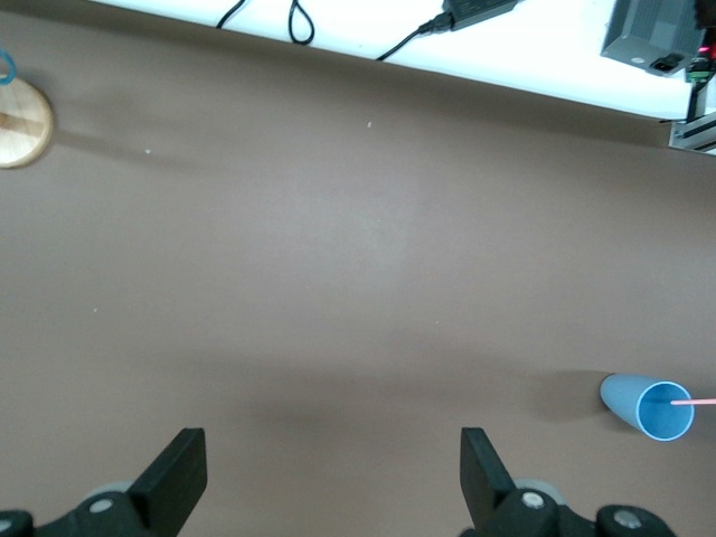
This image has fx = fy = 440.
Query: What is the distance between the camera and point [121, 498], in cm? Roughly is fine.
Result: 11 cm
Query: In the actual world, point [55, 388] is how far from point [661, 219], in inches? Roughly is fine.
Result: 37 in
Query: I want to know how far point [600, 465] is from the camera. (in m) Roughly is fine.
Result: 0.66 m
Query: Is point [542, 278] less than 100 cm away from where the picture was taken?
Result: yes
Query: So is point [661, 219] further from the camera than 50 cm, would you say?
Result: yes
